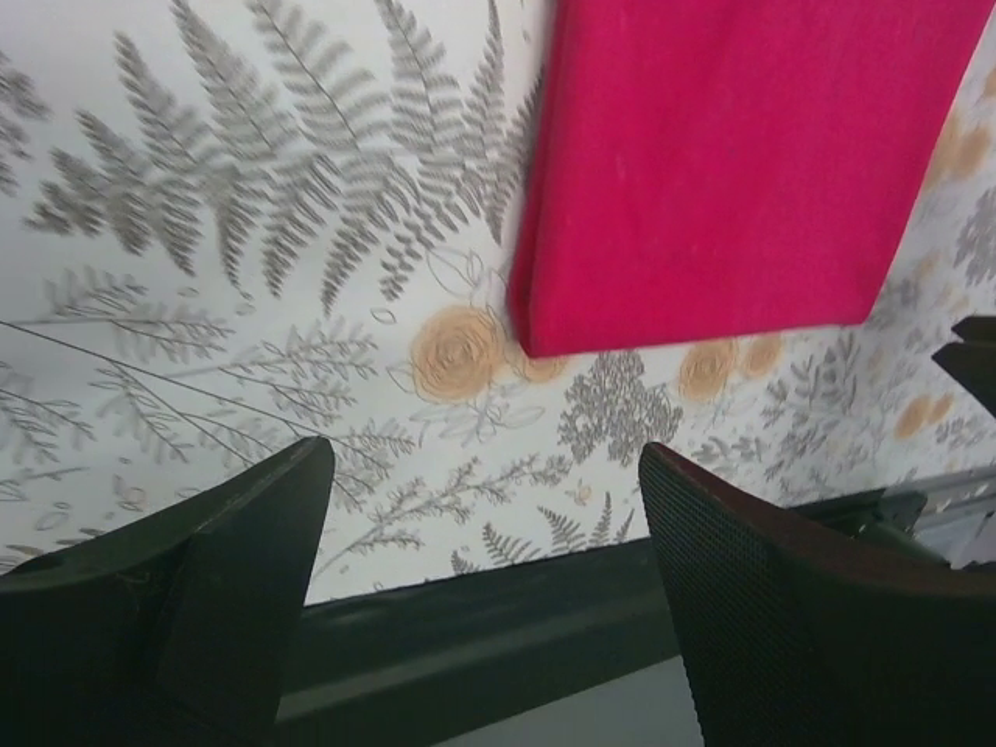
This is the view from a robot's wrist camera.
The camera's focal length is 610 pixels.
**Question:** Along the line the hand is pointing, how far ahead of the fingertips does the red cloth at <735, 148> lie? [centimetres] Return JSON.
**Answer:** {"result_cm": 14.5}

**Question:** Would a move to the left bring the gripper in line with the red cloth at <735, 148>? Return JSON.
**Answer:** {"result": false}

